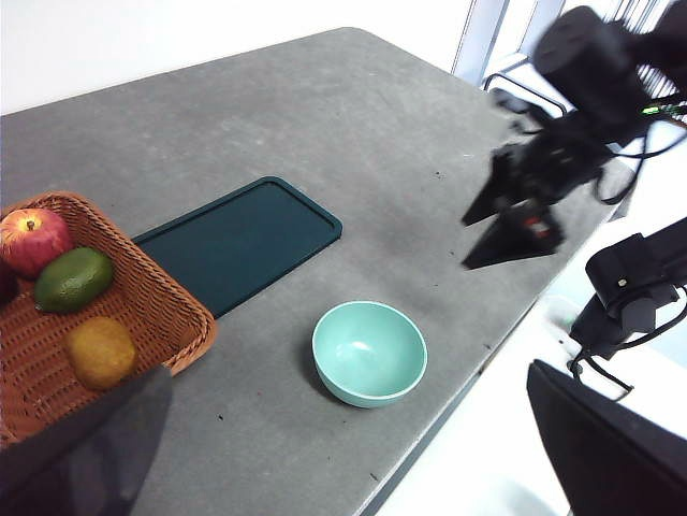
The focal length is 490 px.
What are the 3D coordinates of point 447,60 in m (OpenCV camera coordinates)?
(0.384, -0.794, 1.966)

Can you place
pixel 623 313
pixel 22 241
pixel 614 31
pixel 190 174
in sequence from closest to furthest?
pixel 614 31, pixel 22 241, pixel 623 313, pixel 190 174

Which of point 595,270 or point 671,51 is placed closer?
point 671,51

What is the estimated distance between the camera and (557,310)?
0.657 m

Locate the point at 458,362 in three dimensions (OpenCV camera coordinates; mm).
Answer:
(127, 123, 575)

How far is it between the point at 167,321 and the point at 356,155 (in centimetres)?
46.5

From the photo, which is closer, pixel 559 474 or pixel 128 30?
pixel 559 474

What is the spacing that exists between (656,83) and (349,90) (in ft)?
2.344

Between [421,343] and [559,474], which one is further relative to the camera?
[421,343]

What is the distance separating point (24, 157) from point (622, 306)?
0.810m

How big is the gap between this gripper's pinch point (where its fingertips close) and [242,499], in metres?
0.370

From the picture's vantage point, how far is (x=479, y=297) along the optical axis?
0.655 metres

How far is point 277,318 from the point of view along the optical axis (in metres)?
0.575

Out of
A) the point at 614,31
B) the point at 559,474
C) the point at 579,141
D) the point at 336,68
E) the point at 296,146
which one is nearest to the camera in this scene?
the point at 559,474

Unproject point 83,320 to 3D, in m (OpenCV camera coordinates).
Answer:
(-0.283, 0.066, 0.518)

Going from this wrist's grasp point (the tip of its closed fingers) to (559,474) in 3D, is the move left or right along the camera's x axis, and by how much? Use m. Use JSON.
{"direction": "right", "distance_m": 0.045}

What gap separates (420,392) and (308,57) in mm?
832

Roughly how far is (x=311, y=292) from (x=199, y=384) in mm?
177

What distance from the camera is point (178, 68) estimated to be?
96.3 cm

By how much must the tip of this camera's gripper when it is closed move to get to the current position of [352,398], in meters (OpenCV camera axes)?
(0.000, 0.110, 0.362)

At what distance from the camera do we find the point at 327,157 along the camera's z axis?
2.723 ft

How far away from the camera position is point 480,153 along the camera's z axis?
0.924m

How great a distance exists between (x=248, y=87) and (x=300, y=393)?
26.19 inches

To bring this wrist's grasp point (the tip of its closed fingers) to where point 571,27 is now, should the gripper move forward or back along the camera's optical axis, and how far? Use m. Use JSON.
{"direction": "forward", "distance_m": 0.232}

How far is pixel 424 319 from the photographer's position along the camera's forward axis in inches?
24.11

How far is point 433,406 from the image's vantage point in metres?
0.529

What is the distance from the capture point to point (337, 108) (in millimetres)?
956
